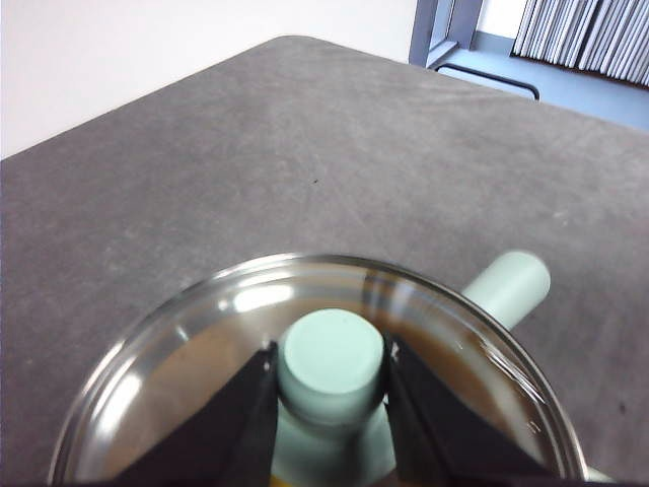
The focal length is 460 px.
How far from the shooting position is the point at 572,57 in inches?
111.38

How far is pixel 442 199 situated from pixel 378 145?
0.392ft

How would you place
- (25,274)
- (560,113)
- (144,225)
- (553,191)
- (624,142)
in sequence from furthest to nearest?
(560,113)
(624,142)
(553,191)
(144,225)
(25,274)

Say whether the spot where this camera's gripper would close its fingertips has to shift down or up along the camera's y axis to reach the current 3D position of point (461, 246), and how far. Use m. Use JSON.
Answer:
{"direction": "up", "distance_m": 0.028}

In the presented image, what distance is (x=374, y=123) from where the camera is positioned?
1.975ft

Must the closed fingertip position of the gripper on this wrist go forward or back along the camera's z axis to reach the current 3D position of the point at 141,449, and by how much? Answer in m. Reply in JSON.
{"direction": "forward", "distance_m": 0.032}

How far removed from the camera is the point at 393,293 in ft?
0.650

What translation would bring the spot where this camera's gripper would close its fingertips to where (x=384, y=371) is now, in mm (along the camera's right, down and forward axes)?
(11, -1, -20)

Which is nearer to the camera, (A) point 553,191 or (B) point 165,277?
(B) point 165,277

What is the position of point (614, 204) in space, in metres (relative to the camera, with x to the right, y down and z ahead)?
(0.306, -0.043, 0.502)

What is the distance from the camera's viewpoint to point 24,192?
0.453 meters

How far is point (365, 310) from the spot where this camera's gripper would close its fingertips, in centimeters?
7.6

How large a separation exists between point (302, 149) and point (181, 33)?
0.852 feet

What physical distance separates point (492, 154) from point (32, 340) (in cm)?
50.2

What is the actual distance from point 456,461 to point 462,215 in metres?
0.421

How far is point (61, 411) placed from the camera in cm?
29.4

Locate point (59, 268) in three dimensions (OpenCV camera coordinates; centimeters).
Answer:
(-22.5, 2.0, 38.2)

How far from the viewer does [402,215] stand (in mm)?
465

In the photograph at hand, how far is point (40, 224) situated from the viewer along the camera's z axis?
420 mm

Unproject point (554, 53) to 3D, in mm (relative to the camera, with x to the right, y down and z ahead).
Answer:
(1374, -1180, 2864)

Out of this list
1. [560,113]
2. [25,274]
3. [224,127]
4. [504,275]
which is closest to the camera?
[504,275]

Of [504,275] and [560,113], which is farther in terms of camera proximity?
[560,113]

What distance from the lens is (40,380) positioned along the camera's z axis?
0.308 meters

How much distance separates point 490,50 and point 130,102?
295.9 cm

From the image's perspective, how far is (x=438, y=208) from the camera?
1.567ft

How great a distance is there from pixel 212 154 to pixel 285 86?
19.9 centimetres

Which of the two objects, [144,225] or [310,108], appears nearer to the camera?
[144,225]
